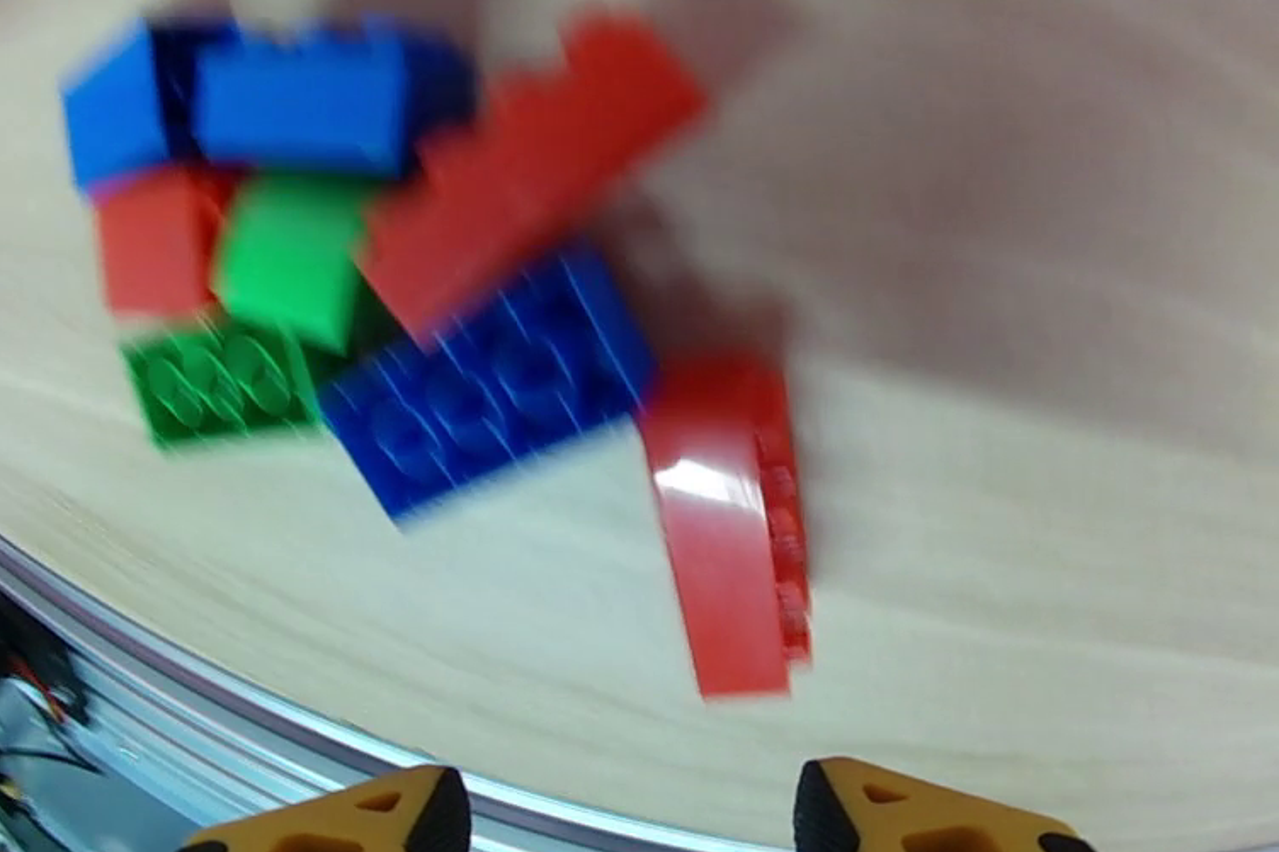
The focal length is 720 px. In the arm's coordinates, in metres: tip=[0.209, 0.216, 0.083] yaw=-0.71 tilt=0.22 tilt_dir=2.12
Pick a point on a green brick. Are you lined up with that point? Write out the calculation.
Green brick: pixel (218, 380)
Going straight down, the gripper lands at: (687, 607)
Offset right in the picture ≈ -0.111 m
Offset up in the picture ≈ 0.036 m
Picture right, in the arm's axes = (cos(yaw), sin(yaw)) = (cos(-0.71), sin(-0.71)) = (0.758, -0.652)
Picture up, in the arm's axes = (-sin(yaw), cos(yaw)) = (0.652, 0.758)
Move = offset right × picture right + offset up × picture up = -0.111 × (0.758, -0.652) + 0.036 × (0.652, 0.758) = (-0.061, 0.100) m
Goal = tip + move = (0.209, 0.216) + (-0.061, 0.100) = (0.148, 0.316) m
Distance to move = √((-0.061)² + 0.100²) = 0.117 m
Lined up (within 0.02 m)? 0.117 ≥ 0.02, so no
